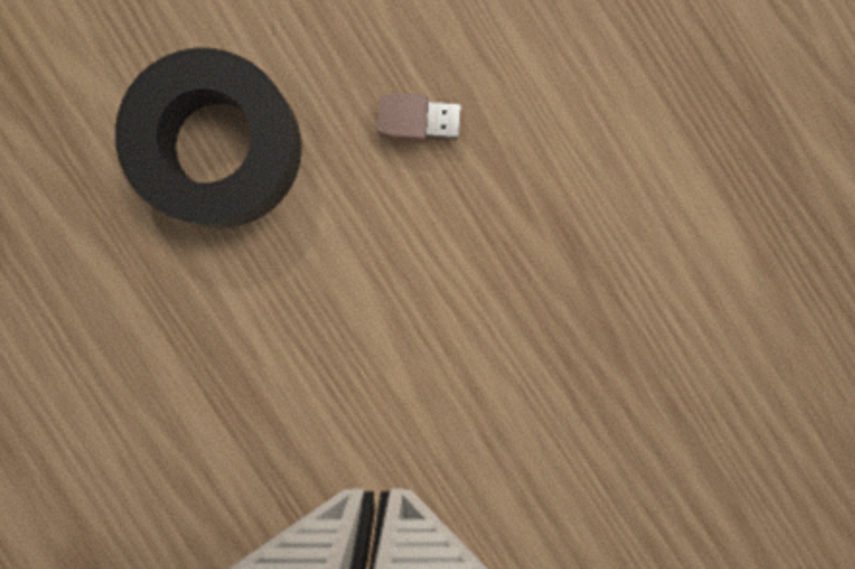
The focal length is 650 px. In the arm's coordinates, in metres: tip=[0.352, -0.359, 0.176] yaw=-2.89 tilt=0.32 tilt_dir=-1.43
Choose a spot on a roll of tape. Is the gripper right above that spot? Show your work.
Roll of tape: at (163, 122)
Where the gripper would land: (401, 372)
Offset right in the image ~ -0.082 m
Offset up in the image ~ 0.089 m
Image right, in the arm's axes = (cos(yaw), sin(yaw)) = (cos(-2.89), sin(-2.89)) = (-0.969, -0.249)
Image up, in the arm's axes = (-sin(yaw), cos(yaw)) = (0.249, -0.969)
Move = offset right * image right + offset up * image up = -0.082 * (-0.969, -0.249) + 0.089 * (0.249, -0.969) = (0.102, -0.066) m
New position = tip + move = (0.352, -0.359) + (0.102, -0.066) = (0.454, -0.425) m
Length of the move = sqrt(0.102**2 + (-0.066)**2) = 0.121 m
Lined up (within 0.02 m)? 0.121 >= 0.02, so no
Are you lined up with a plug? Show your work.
Plug: at (415, 118)
Where the gripper would land: (401, 372)
Offset right in the image ~ 0.005 m
Offset up in the image ~ 0.093 m
Image right, in the arm's axes = (cos(yaw), sin(yaw)) = (cos(-2.89), sin(-2.89)) = (-0.969, -0.249)
Image up, in the arm's axes = (-sin(yaw), cos(yaw)) = (0.249, -0.969)
Move = offset right * image right + offset up * image up = 0.005 * (-0.969, -0.249) + 0.093 * (0.249, -0.969) = (0.018, -0.091) m
New position = tip + move = (0.352, -0.359) + (0.018, -0.091) = (0.370, -0.450) m
Length of the move = sqrt(0.018**2 + (-0.091)**2) = 0.093 m
Lined up (within 0.02 m)? 0.093 >= 0.02, so no
